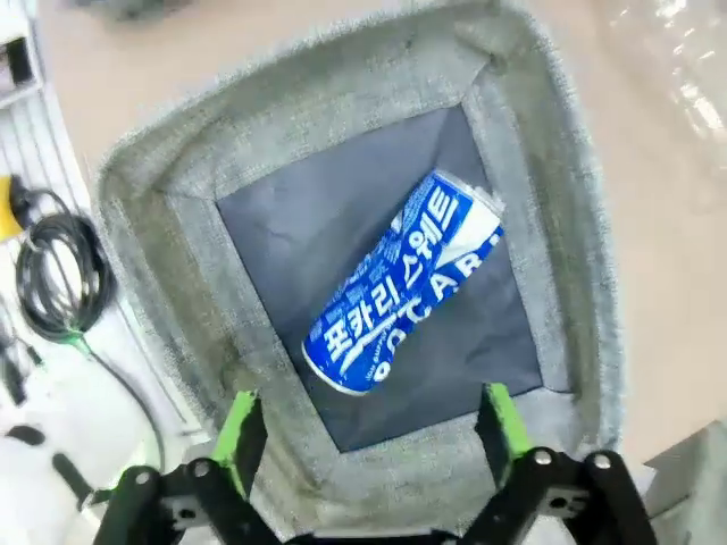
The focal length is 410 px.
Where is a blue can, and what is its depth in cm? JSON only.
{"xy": [403, 281], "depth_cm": 21.4}
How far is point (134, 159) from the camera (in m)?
0.167
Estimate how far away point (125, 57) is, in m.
0.213
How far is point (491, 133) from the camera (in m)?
0.221
